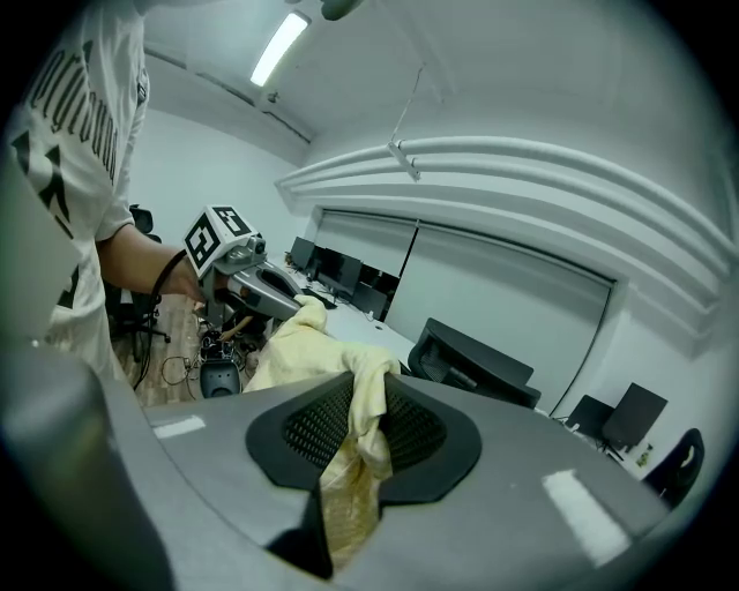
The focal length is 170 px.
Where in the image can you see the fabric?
(353, 451)

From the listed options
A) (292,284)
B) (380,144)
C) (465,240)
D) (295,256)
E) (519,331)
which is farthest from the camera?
(295,256)

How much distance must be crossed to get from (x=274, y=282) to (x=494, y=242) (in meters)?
1.522

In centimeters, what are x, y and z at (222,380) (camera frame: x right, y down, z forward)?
(-117.8, 70.6, 103.4)

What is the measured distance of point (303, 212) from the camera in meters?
2.663

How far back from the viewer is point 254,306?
7.54 inches

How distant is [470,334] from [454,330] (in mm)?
282

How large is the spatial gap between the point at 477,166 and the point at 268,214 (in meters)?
3.128

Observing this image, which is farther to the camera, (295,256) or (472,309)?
(295,256)

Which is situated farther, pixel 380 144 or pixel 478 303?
pixel 380 144

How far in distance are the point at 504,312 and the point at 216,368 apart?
2.305 m

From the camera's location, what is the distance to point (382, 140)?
1.576m

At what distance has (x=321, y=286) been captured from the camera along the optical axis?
194.2cm

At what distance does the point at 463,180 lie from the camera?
3.635ft

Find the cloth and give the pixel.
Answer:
(293, 345)

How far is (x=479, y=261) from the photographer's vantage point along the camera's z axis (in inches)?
50.35

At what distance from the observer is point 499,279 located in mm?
1177

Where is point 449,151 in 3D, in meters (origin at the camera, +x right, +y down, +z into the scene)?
(0.444, -0.793, 0.784)

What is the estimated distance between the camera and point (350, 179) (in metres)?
1.877
